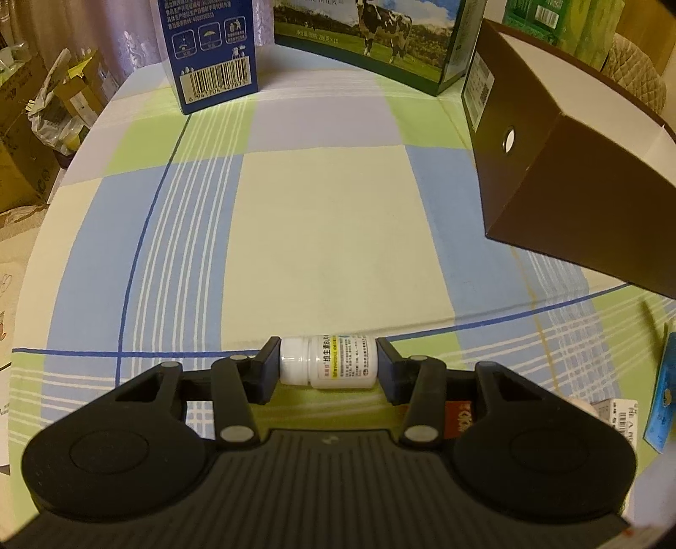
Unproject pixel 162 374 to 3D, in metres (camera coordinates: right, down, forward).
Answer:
(-0.053, 0.033, 0.085)

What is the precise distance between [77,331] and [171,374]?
0.509ft

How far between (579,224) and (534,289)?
2.44 inches

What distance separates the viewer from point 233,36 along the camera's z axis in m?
0.240

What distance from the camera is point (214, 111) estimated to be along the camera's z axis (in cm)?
29.2

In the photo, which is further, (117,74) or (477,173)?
(117,74)

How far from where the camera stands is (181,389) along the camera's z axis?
0.084 m

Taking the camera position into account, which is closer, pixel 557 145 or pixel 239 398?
pixel 239 398

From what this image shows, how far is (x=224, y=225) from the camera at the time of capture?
0.217 m

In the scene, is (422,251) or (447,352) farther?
(422,251)

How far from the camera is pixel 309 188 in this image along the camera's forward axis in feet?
0.781

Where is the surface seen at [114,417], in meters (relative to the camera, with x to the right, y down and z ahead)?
(-0.051, 0.035, 0.056)

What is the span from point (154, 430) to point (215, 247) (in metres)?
0.166

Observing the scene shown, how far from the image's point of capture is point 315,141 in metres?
0.268

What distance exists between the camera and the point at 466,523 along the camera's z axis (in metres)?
0.035

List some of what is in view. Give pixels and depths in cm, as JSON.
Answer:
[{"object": "tall blue carton", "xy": [209, 55], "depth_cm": 24.6}, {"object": "checked cloth worktop", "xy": [320, 220], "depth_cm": 22.3}, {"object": "small white plastic pill bottle", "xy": [328, 360], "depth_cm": 14.0}]

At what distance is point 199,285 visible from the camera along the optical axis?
19.3 centimetres

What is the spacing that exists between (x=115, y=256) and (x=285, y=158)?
16.0 cm
